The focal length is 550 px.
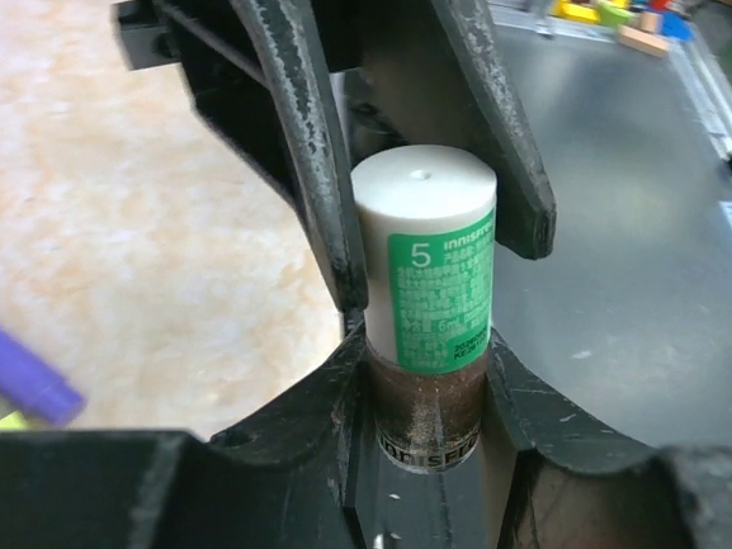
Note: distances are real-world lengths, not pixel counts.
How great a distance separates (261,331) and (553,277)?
283mm

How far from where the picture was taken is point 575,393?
0.469m

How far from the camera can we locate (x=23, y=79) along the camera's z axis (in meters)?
0.532

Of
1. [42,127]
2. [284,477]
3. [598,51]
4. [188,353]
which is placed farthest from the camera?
[598,51]

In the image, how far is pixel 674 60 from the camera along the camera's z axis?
770 millimetres

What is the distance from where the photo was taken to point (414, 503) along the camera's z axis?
1.323 ft

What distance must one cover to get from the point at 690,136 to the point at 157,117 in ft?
2.132

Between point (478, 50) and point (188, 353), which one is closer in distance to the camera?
point (478, 50)

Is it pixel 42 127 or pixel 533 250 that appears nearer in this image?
pixel 533 250

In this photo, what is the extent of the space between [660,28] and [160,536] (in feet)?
3.189

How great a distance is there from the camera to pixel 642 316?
524mm

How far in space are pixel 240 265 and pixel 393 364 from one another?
394 mm

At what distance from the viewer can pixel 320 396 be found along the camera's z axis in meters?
0.095

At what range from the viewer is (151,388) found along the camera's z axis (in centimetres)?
41.6

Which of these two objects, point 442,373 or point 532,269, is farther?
point 532,269

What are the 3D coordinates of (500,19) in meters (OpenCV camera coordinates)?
(0.185, -0.350, 0.729)

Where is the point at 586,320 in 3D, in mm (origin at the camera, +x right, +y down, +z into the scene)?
(213, 44, 510)

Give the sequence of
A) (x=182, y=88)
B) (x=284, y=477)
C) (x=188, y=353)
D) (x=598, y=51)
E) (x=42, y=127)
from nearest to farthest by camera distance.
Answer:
(x=284, y=477), (x=188, y=353), (x=42, y=127), (x=182, y=88), (x=598, y=51)

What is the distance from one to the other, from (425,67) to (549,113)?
24.36 inches

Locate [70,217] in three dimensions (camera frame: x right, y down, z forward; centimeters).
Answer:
(-23.9, -4.7, 47.2)

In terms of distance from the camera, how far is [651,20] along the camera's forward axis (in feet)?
2.576

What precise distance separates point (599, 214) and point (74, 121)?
52.8cm

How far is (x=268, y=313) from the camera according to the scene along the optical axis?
0.460 metres
